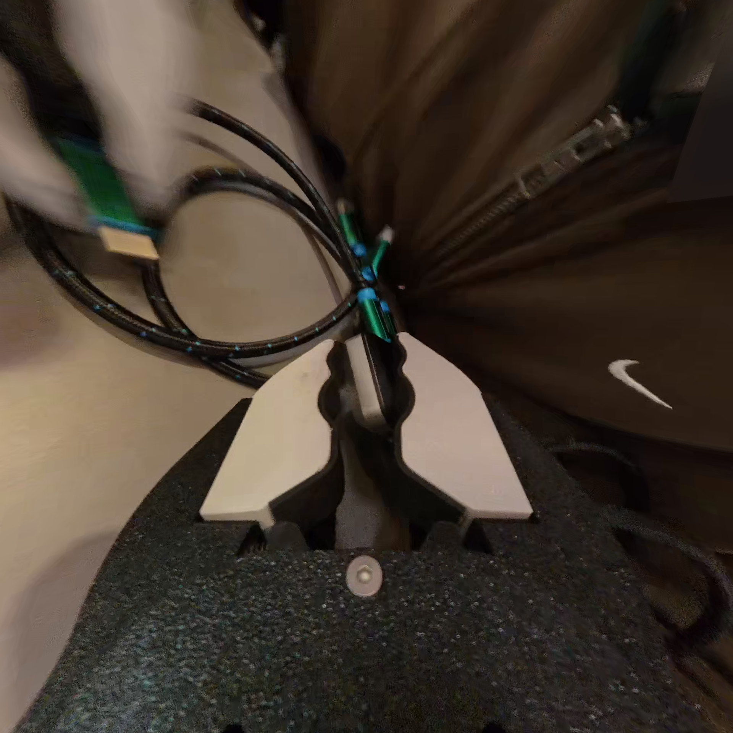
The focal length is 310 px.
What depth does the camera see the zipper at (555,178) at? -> 121 millimetres from the camera.
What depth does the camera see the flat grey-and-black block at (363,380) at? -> 118 millimetres from the camera.
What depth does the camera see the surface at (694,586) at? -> 177 millimetres from the camera.
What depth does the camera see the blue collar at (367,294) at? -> 165 millimetres from the camera.
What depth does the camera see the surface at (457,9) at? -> 133 millimetres from the camera.
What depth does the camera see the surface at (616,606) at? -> 49 millimetres from the camera.
